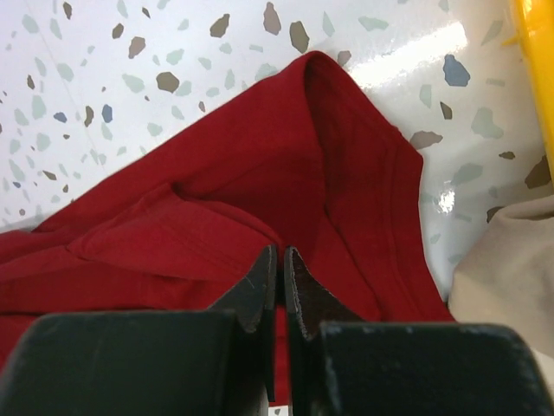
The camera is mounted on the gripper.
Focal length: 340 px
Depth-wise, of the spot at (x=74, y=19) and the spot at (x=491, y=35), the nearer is the spot at (x=491, y=35).
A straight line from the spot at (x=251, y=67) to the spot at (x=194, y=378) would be 10 inches long.
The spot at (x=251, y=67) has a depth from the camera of 10 inches.
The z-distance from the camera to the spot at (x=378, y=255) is 10 inches.
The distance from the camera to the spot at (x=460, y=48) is 8 inches.
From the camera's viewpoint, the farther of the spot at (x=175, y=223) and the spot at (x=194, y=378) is the spot at (x=175, y=223).
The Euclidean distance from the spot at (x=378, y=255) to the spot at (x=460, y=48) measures 6 inches.
